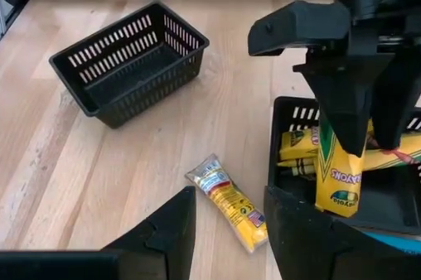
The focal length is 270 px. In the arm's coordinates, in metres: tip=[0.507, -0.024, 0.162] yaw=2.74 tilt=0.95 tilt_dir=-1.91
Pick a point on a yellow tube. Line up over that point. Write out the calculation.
Yellow tube: at (226, 203)
Where the gripper would land: (232, 268)
Offset right in the image ≈ -0.002 m
Offset up in the image ≈ 0.049 m
Image right, in the arm's axes = (cos(yaw), sin(yaw)) = (cos(2.74), sin(2.74)) = (-0.920, 0.391)
Image up, in the arm's axes = (-sin(yaw), cos(yaw)) = (-0.391, -0.920)
Move = offset right · image right + offset up · image up = -0.002 · (-0.920, 0.391) + 0.049 · (-0.391, -0.920) = (-0.017, -0.046) m
New position = tip + move = (0.507, -0.024) + (-0.017, -0.046) = (0.490, -0.070) m
Distance to move = √((-0.017)² + (-0.046)²) = 0.049 m
Lined up before moving (within 0.02 m)? 0.049 ≥ 0.02, so no
